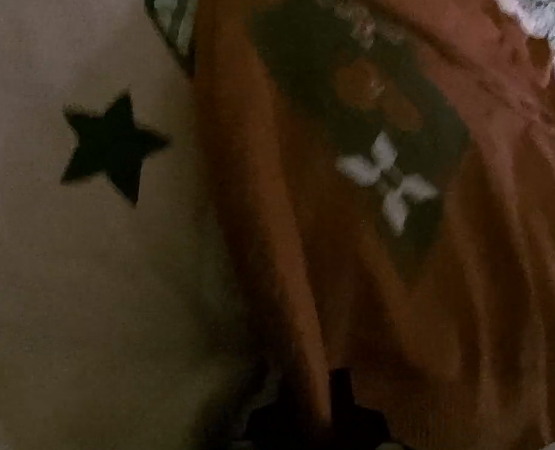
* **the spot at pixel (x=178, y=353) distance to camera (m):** 0.123
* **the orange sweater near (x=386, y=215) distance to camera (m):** 0.187
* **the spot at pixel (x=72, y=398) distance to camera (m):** 0.100
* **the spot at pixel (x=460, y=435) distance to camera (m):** 0.154
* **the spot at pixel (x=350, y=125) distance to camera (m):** 0.197
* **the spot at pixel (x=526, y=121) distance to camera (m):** 0.330
